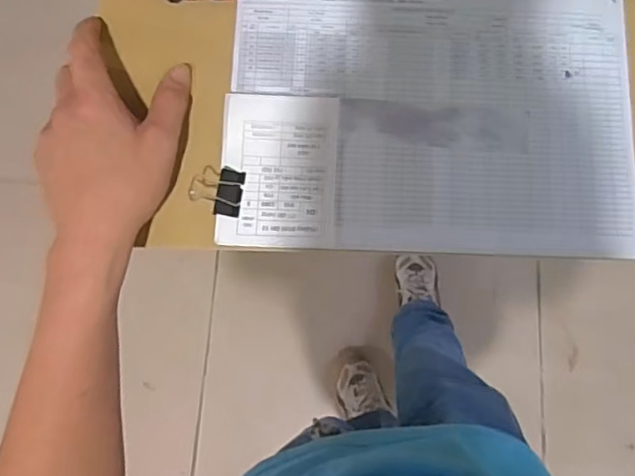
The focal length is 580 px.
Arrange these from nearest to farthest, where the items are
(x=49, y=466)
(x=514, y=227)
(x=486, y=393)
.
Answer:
(x=49, y=466) → (x=514, y=227) → (x=486, y=393)

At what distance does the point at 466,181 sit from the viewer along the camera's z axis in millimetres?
406

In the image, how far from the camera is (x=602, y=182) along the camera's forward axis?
1.304 ft

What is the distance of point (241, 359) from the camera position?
4.791 ft

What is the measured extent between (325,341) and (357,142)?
107.6cm

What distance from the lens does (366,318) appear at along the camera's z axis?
1.407 metres

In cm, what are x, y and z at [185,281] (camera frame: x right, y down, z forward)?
(-31.7, 10.0, 144.6)

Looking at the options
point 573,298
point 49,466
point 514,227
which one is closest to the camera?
point 49,466

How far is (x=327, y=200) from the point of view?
1.339 feet

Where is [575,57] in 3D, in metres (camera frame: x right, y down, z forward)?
(0.193, -0.134, 0.408)

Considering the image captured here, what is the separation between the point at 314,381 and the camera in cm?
143.7

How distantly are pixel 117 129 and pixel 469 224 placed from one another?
24.5 cm

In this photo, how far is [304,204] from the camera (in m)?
0.408

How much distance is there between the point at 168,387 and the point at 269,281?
13.28 inches

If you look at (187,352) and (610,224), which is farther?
(187,352)

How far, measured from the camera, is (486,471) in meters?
0.559

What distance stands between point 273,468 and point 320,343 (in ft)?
2.763

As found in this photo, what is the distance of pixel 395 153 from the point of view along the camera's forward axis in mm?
410

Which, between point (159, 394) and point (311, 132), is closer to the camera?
point (311, 132)

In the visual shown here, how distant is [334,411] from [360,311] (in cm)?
23.8

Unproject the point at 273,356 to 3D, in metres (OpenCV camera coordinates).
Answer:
(-0.104, 0.283, 1.461)

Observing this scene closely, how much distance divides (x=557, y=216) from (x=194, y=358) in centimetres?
119.5

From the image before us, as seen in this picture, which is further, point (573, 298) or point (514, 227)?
point (573, 298)
